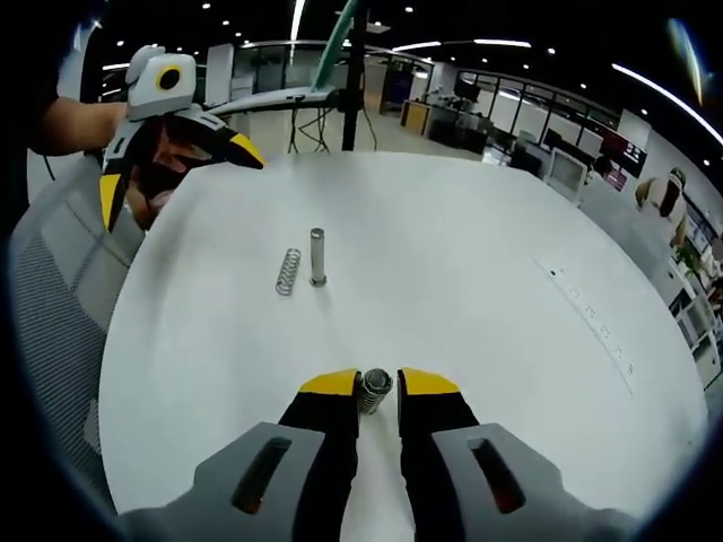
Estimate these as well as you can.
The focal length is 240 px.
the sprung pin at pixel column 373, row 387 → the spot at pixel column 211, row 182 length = 46.3 cm
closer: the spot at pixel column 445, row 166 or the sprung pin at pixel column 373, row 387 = the sprung pin at pixel column 373, row 387
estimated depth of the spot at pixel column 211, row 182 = 37.0 cm
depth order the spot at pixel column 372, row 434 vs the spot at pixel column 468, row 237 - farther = the spot at pixel column 468, row 237
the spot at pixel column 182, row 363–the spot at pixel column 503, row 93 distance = 669.6 cm
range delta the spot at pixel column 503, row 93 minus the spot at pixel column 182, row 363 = 387.6 cm
